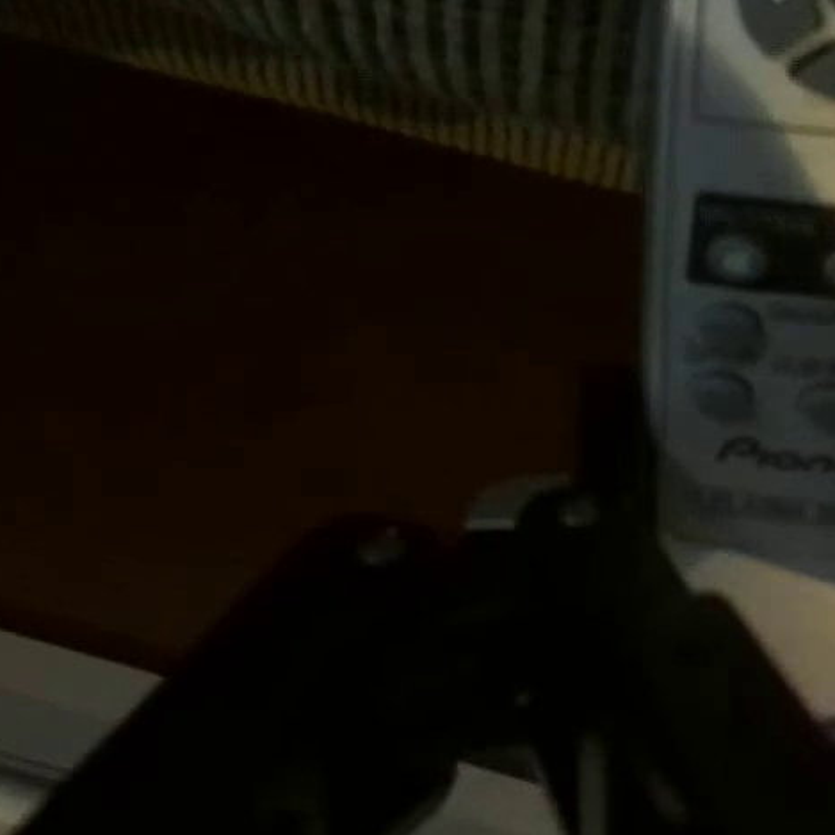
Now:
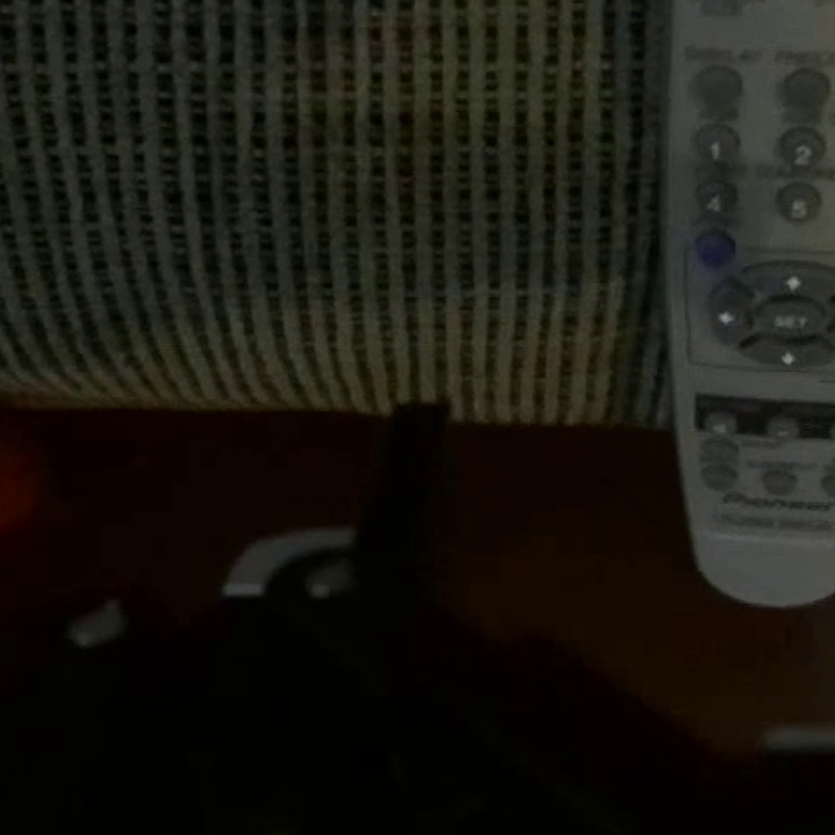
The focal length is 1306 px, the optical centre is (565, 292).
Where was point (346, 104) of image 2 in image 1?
out of view
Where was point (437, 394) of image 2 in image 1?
[319, 3]
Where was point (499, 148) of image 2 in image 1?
out of view
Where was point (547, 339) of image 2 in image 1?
out of view
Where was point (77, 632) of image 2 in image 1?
on the gripper
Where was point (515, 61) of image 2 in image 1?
out of view
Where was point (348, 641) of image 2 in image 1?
on the gripper
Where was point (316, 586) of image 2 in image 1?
on the gripper
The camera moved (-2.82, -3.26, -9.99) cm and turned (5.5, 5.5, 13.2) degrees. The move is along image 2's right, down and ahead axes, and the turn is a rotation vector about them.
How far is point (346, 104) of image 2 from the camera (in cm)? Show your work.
Match in image 1: out of view, so can't triangulate
Depth ≈ 22.0 cm
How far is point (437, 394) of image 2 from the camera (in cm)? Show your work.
Match in image 1: (319, 3)
Lens distortion: small
Corrected for the turn = (319, 3) rotated by (-5.5, -5.5, -13.2) degrees = (146, 204)
Shift in x = 146 − 437 = -291 px
Pixels from centre = 146 − 565 = -419 px
Depth = (focal length × move right − pixels from centre × move ahead) / shift = (1306 × (-2.82) − (-419) × (-9.99)) / (-291) = (-3682.92 − 4185.81) / (-291) = -7868.73 / (-291) = 27.0 cm
